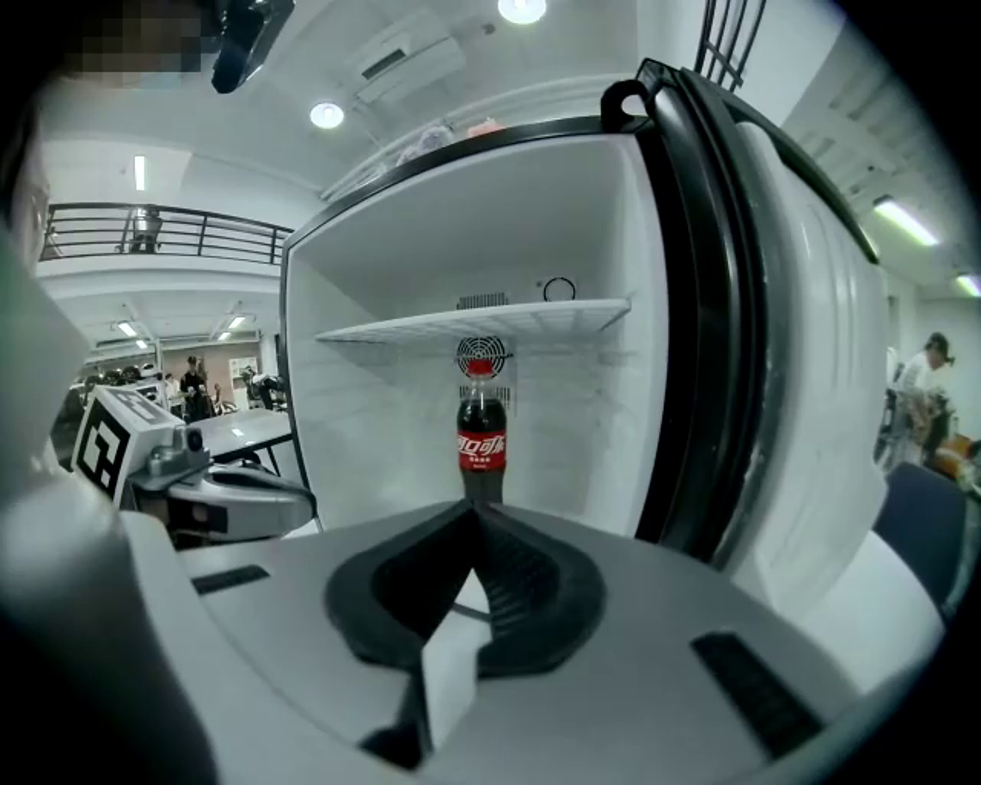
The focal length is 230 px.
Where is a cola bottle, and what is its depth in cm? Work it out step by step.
Pixel: (482, 417)
Endpoints: (459, 430), (505, 430)
Span in pixels = 505 - 459 = 46 px
Actual span ≈ 5.4 cm
Depth = focal length * actual span / span in pixels = 230 * 5.4 / 46 = 27.0 cm
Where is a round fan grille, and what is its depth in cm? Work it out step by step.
Pixel: (488, 347)
Endpoints: (457, 355), (506, 355)
Span in pixels = 506 - 457 = 49 px
Actual span ≈ 8.1 cm
Depth = focal length * actual span / span in pixels = 230 * 8.1 / 49 = 38.0 cm
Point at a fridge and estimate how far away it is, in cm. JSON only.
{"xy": [666, 284], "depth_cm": 10.5}
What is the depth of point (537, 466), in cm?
36.3
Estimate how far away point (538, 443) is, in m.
0.36
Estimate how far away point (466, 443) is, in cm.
26.7
